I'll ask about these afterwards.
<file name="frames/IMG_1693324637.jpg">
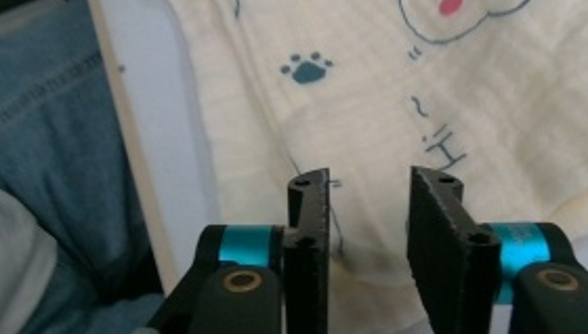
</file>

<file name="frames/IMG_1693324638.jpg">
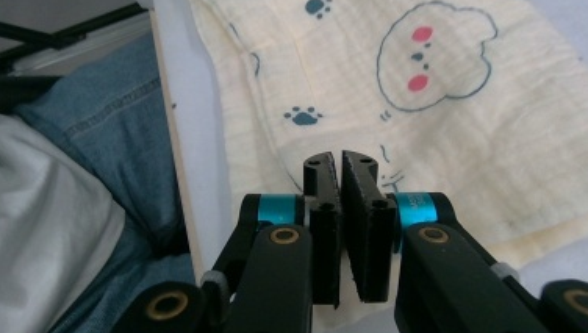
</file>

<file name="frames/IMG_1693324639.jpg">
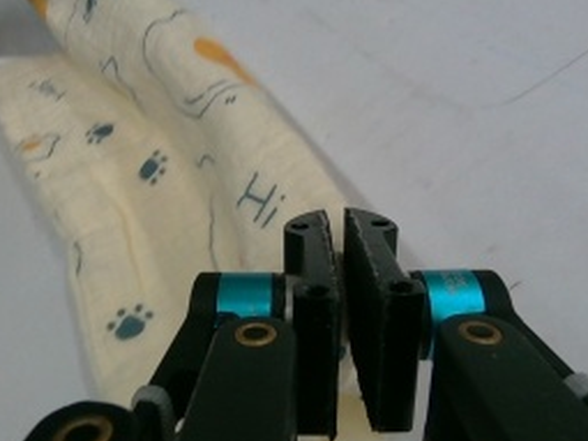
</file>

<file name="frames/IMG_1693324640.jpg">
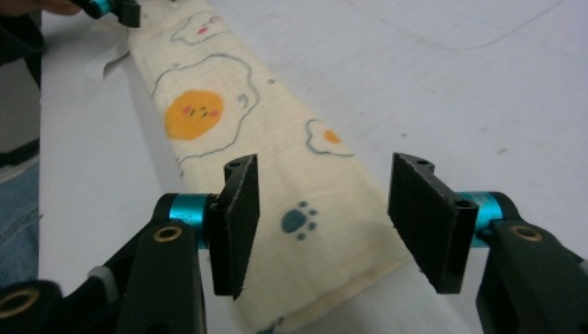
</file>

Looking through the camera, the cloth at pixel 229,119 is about 16.9 cm away.
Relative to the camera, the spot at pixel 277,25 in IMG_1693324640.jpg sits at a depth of 24.6 cm.
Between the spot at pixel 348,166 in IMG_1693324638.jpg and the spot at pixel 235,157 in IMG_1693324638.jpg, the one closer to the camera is the spot at pixel 348,166 in IMG_1693324638.jpg.
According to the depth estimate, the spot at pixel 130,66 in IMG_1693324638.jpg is 32.8 cm from the camera.
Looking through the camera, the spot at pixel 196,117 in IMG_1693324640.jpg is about 17.5 cm away.
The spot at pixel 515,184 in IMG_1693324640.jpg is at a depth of 12.7 cm.
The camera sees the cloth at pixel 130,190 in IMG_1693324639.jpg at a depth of 22.6 cm.
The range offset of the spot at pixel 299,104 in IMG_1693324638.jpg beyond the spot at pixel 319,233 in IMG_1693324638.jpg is 8.7 cm.
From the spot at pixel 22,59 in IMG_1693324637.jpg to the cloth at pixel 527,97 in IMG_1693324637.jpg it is 32.0 cm.
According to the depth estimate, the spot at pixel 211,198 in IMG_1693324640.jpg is 7.8 cm from the camera.
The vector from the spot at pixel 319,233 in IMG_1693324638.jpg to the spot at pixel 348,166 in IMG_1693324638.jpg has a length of 3.2 cm.
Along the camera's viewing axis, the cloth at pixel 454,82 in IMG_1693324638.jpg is 15.0 cm out.
